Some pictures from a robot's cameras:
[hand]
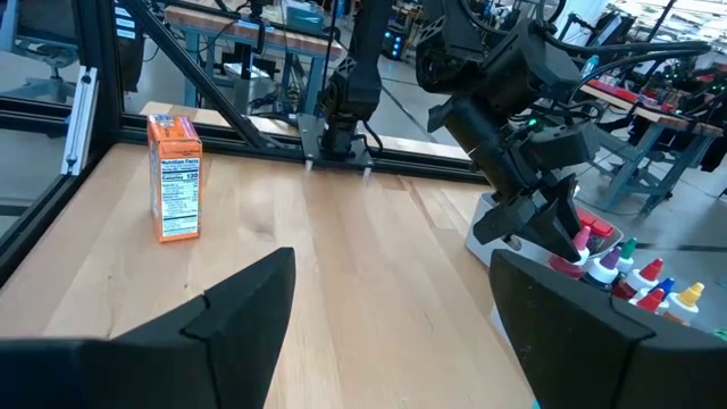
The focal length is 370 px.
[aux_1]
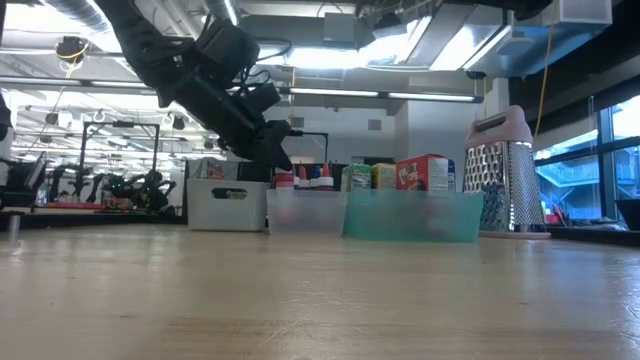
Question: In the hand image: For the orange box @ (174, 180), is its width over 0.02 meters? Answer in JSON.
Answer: {"answer": true}

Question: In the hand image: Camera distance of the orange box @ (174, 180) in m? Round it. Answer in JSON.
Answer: {"answer_m": 0.37}

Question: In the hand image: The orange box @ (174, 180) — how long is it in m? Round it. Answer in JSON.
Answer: {"answer_m": 0.14}

